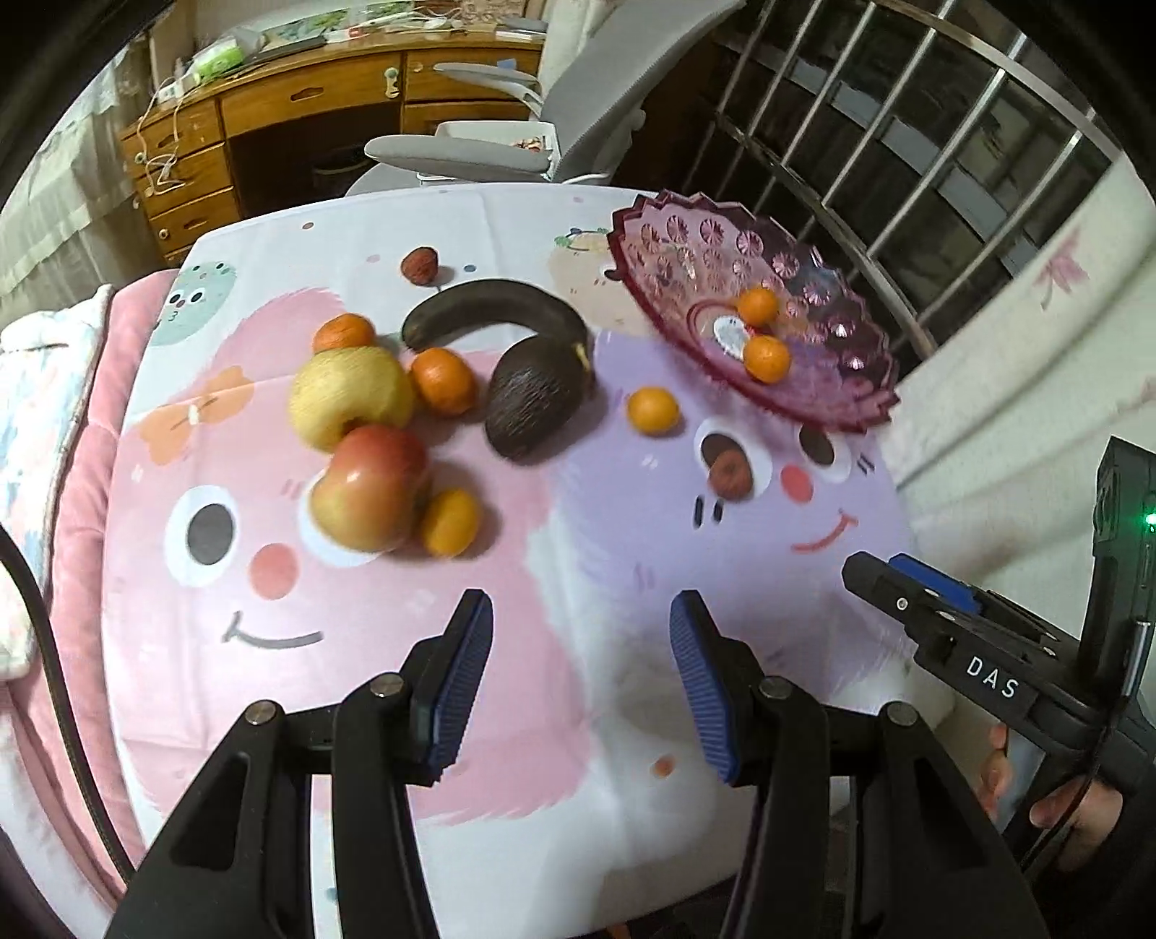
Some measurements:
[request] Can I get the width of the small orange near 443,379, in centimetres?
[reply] Around 3.3 cm
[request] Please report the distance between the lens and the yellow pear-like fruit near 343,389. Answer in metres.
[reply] Around 0.200 m
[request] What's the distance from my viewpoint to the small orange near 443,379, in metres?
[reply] Around 0.242 m
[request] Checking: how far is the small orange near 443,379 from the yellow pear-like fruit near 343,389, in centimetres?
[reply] Around 6.1 cm
